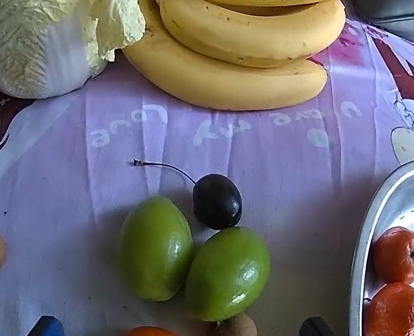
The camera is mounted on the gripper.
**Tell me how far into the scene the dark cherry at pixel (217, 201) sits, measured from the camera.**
about 160 millimetres

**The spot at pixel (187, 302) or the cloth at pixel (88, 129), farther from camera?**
the cloth at pixel (88, 129)

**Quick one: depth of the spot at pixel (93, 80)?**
about 225 millimetres

